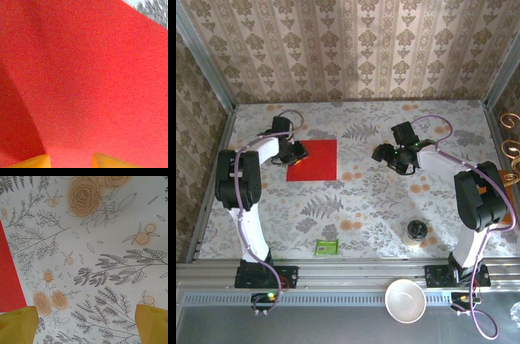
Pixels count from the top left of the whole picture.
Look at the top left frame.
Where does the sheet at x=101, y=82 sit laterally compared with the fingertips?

Right: 1.7 cm.

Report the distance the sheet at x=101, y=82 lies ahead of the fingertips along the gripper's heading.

Approx. 2.1 cm.

